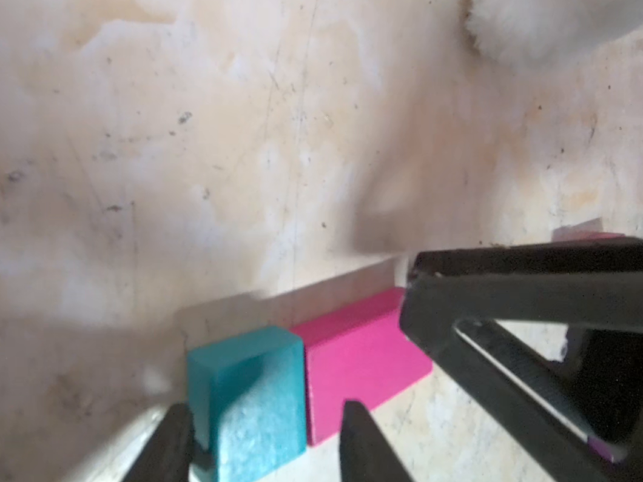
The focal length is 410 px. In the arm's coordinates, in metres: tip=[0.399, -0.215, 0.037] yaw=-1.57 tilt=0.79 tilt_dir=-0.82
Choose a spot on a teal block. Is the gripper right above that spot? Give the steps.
Teal block: pixel (245, 401)
Spot straight below the gripper: (242, 410)
Error right in the picture ≈ 0.000 m
Error up in the picture ≈ 0.002 m
Picture right, in the arm's axes = (cos(yaw), sin(yaw)) = (cos(-1.57), sin(-1.57)) = (0.001, -1.000)
Picture up, in the arm's axes = (-sin(yaw), cos(yaw)) = (1.000, 0.001)
Move = error right · picture right + error up · picture up = 0.000 · (0.001, -1.000) + 0.002 · (1.000, 0.001) = (0.002, 0.000) m
Target = tip + move = (0.399, -0.215) + (0.002, 0.000) = (0.401, -0.215) m
Distance to move = √(0.002² + 0.000²) = 0.002 m
Lined up (within 0.02 m)? 0.002 < 0.02, so yes
